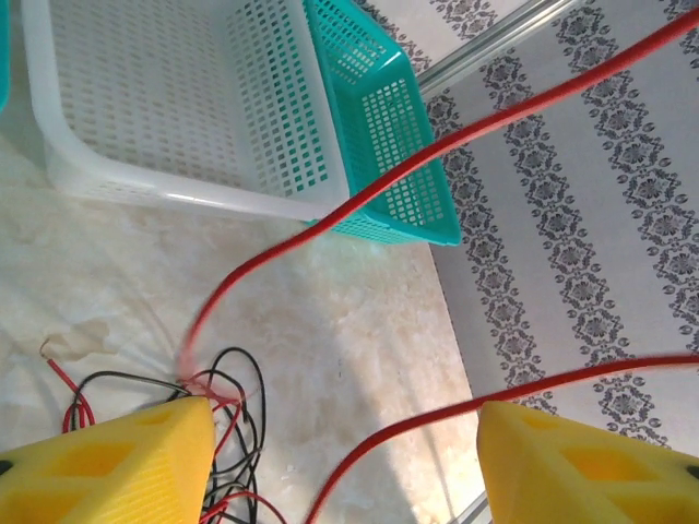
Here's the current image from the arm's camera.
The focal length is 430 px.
[request] How far from the camera would you say the point at (227,193) is in centimetres? Answer in JSON.
[reply] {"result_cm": 29.9}
[request] Say which is more distant from the camera: the point at (365,116) or the point at (35,353). Answer in JSON.
[reply] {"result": "point at (365,116)"}
[request] What depth does the camera see the point at (511,147) at in centimetres? Answer in JSON.
[reply] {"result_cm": 76.6}
[request] How far apart, point to point, are the point at (282,355) and the point at (340,462) in centimetres? Answer in JSON.
[reply] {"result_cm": 12.7}
[request] The point at (511,147) and the point at (275,156): distance in centimetres? Answer in JSON.
[reply] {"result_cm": 49.7}
[request] What distance is the point at (275,156) from the camera at in centimetres? Answer in JSON.
[reply] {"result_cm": 45.4}
